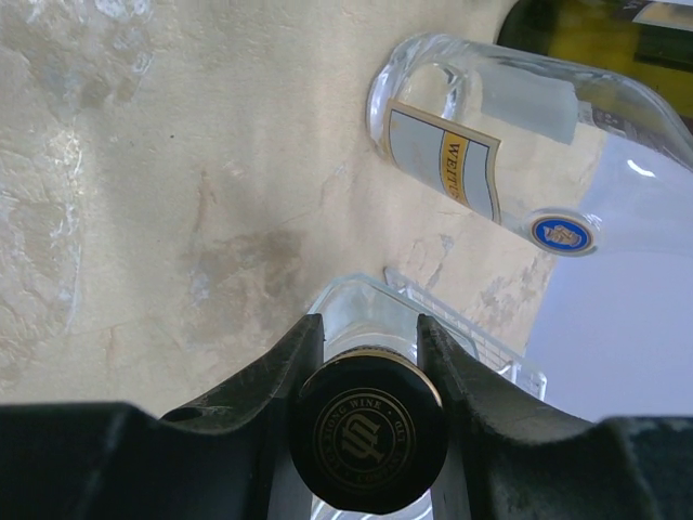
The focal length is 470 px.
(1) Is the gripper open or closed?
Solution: Closed around an object
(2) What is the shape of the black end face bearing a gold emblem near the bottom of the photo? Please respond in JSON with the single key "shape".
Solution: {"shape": "circular"}
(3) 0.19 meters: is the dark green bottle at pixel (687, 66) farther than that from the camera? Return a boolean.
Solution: true
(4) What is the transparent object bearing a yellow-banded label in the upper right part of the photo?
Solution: It is a clear glass bottle.
